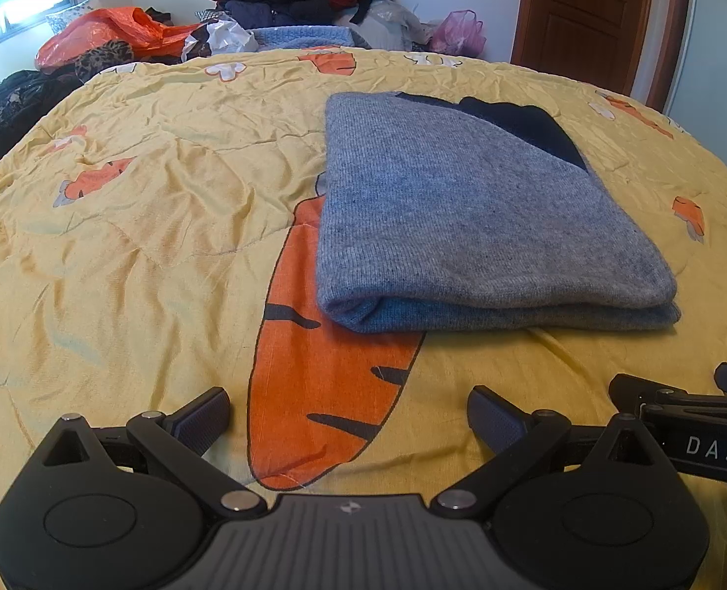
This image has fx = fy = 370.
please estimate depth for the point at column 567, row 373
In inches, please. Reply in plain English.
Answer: Close to 6.2in.
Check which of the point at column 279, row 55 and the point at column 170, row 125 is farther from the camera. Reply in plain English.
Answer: It's the point at column 279, row 55.
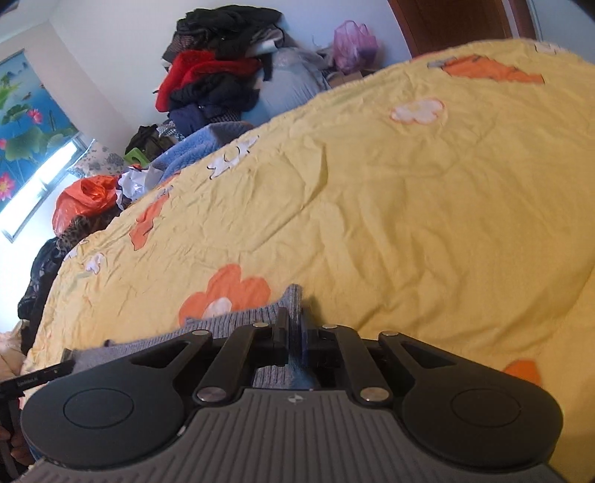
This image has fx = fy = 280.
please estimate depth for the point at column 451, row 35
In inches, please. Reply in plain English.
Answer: Close to 50.4in.
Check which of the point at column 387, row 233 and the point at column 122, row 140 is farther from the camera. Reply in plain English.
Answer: It's the point at column 122, row 140.
